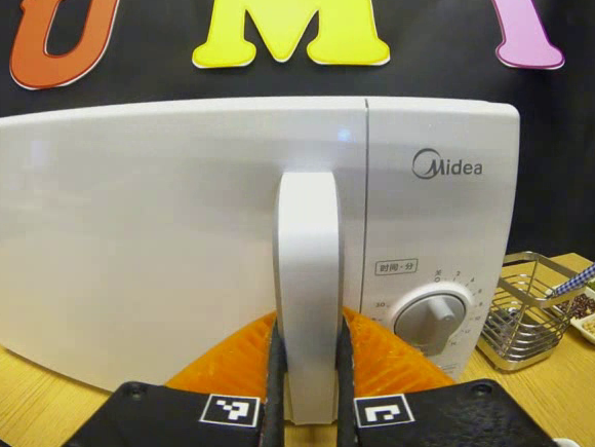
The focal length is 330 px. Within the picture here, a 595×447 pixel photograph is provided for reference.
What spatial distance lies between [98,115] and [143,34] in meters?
0.499

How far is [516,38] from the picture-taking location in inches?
16.16

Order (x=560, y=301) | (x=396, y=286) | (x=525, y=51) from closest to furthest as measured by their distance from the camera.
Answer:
(x=396, y=286)
(x=560, y=301)
(x=525, y=51)

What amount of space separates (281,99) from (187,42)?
1.583 ft

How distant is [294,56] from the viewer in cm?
46.2

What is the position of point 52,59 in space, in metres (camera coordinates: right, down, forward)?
(-0.487, -0.326, 0.425)

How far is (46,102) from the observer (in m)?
0.448

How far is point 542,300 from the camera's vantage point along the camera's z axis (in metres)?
0.194

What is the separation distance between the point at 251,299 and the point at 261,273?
0.015m

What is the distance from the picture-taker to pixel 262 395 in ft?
0.270

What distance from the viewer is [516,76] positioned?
0.434 metres

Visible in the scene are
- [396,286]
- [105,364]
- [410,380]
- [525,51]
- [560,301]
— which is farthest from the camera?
[525,51]

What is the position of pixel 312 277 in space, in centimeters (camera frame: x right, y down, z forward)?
(0.4, 1.9, 10.1)

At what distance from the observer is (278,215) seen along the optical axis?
0.331ft

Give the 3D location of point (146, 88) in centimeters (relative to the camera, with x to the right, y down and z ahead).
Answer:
(-26.1, -24.5, 46.8)

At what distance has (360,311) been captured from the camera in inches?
5.33

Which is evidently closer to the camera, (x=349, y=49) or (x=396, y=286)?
(x=396, y=286)

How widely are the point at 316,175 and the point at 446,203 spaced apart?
0.174 ft

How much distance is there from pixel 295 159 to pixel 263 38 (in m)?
0.464

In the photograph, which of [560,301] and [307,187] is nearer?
[307,187]

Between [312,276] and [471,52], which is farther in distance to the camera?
[471,52]

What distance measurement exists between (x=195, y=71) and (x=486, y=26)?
20.86 inches

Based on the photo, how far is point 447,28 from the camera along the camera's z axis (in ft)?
1.394
